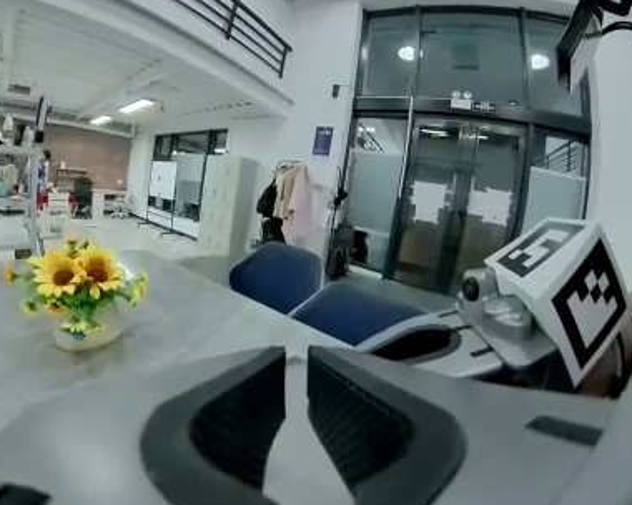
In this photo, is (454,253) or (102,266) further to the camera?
(454,253)

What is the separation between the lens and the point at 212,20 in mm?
2308

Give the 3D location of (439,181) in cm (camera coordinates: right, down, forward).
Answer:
(182.7, -100.6, 341.9)

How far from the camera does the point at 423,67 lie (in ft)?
10.552

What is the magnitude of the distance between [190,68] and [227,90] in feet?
2.614

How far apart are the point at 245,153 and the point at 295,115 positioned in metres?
1.193

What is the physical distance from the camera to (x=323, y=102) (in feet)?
11.972

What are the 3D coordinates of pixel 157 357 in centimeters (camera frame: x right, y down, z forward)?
(-27.2, 19.0, 37.6)

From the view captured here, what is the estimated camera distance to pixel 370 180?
12.465ft

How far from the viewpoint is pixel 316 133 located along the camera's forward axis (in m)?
3.749

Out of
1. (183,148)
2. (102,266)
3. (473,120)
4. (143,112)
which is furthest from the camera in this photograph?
(183,148)

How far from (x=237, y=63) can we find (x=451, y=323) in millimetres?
3765

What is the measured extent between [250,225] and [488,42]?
199.88 inches

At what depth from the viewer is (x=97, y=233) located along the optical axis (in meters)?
3.955

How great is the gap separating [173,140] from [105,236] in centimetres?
300.2

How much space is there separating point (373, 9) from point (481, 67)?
2.173 m

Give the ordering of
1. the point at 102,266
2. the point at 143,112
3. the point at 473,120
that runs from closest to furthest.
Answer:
the point at 102,266 < the point at 473,120 < the point at 143,112

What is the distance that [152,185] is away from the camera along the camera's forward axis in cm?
543.0

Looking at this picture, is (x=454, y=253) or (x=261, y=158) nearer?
(x=454, y=253)

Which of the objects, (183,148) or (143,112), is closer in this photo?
(143,112)

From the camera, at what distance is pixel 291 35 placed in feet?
12.073

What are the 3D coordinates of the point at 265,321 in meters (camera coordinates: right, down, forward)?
(-0.120, 0.168, 0.592)

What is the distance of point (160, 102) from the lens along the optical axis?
3.454 meters
